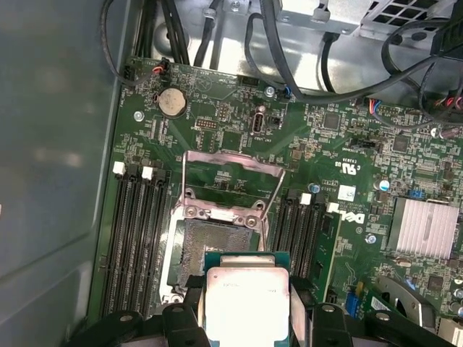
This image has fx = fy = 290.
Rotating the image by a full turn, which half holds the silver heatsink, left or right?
right

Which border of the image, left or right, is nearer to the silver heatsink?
right

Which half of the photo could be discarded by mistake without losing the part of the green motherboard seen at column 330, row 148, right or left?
left

